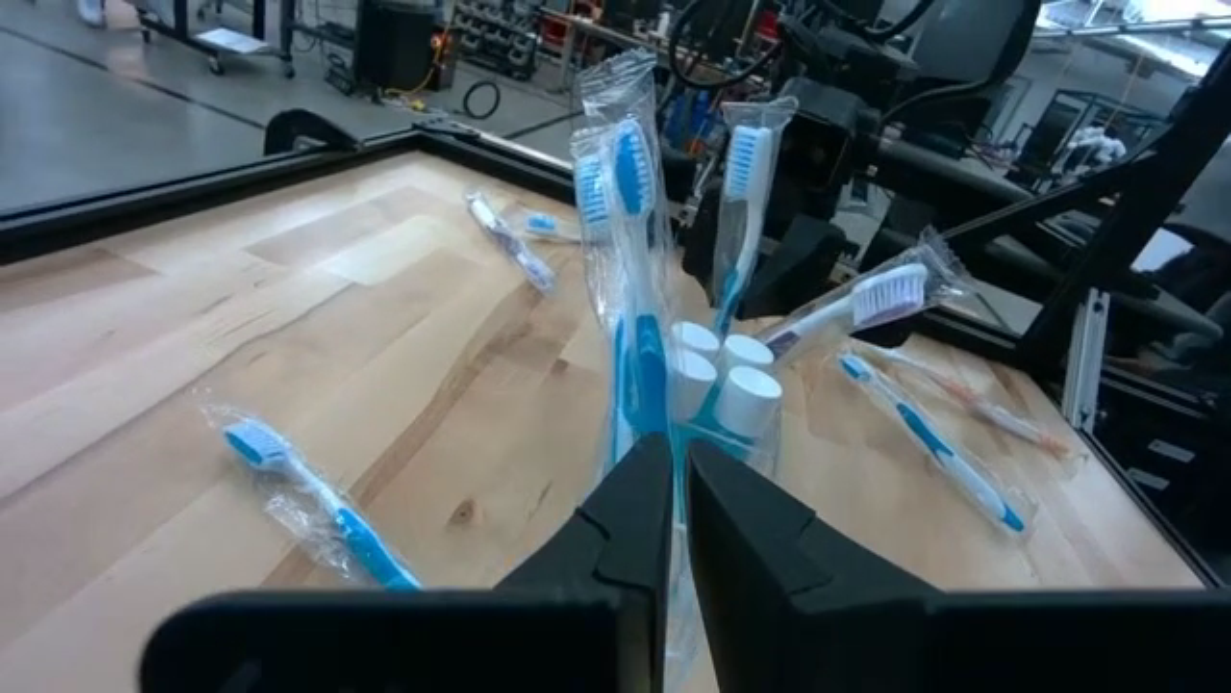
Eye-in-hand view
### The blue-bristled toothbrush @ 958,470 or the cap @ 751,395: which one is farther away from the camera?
The blue-bristled toothbrush is further.

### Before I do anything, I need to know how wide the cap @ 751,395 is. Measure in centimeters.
My estimate is 2.2 cm.

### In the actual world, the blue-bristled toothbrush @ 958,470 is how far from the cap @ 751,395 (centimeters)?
Close to 26.1 cm.

